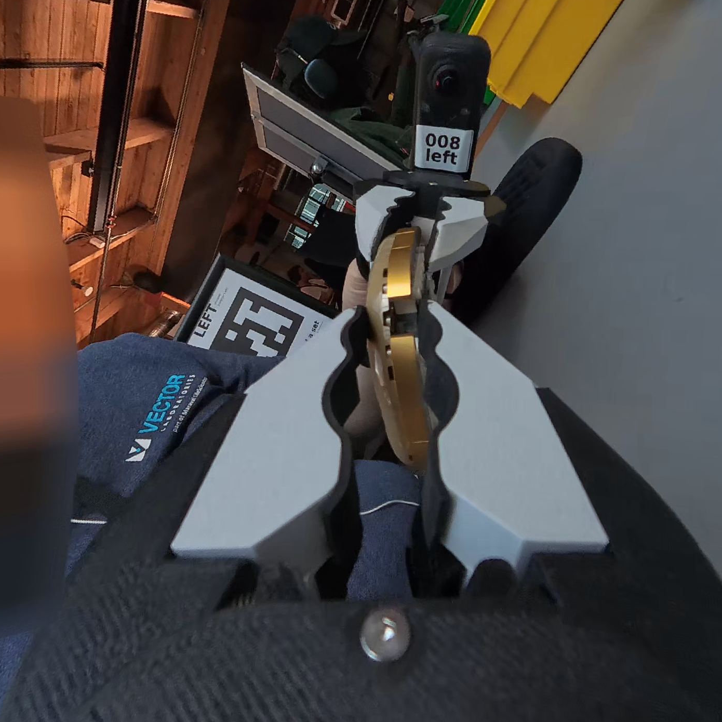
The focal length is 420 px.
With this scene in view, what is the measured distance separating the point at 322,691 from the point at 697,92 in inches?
11.16

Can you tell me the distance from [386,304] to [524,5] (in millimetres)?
391

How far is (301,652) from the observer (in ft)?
0.167

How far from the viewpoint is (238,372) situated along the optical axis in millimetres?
467

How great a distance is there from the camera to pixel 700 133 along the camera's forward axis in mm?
177

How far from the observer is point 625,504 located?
67mm

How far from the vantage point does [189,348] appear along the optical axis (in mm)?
480

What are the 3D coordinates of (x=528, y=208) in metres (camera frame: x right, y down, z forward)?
(0.122, -0.111, 0.288)

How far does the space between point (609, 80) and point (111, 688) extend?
41.5 centimetres

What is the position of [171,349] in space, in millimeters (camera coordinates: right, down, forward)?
(-200, -14, 463)

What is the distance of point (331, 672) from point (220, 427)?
5.2 cm

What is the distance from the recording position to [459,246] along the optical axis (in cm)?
18.7

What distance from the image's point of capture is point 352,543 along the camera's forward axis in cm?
28.6

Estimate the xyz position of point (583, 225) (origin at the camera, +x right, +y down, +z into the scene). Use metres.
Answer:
(0.136, -0.083, 0.240)

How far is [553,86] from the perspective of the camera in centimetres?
38.8

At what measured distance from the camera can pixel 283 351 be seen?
0.948 m

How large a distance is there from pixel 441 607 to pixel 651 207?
0.704 feet
